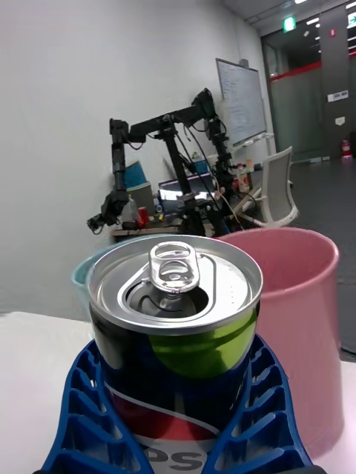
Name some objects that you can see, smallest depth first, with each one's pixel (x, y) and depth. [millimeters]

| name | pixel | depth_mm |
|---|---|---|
| pink plastic bin | [298, 318] | 250 |
| red can | [143, 213] | 1924 |
| white office chair | [279, 209] | 2337 |
| whiteboard | [240, 85] | 3554 |
| green exit sign | [289, 24] | 5553 |

